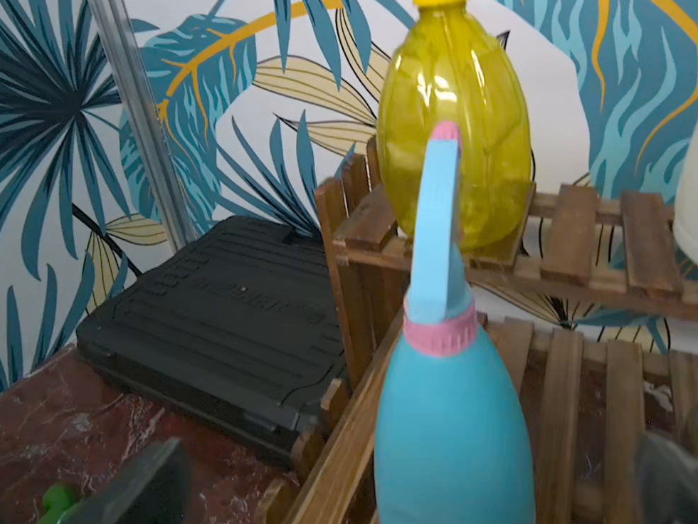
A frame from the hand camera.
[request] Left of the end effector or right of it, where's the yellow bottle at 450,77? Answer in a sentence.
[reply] Compared with the jaws, the yellow bottle at 450,77 is off to the right.
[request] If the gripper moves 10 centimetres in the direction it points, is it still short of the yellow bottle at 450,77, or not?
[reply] Yes.
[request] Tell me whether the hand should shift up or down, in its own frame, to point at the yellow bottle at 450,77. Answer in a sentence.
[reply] To aim directly at the yellow bottle at 450,77, the end effector must shift, in its own frame, up.
